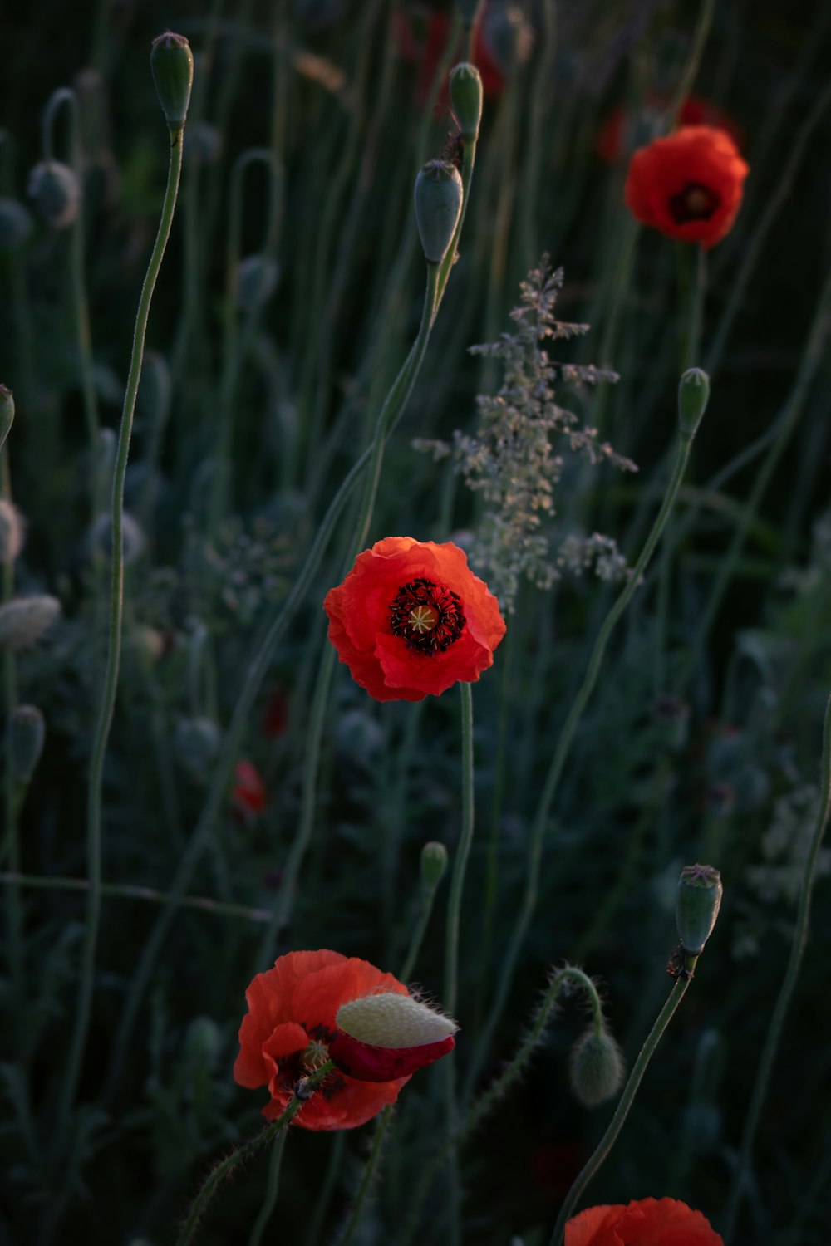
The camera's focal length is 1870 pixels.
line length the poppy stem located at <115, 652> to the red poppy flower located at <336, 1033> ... 4.8 inches
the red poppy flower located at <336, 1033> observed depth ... 18.8 inches
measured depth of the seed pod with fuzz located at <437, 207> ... 19.2 inches
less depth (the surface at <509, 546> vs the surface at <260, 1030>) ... the surface at <260, 1030>
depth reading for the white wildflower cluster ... 21.4 inches
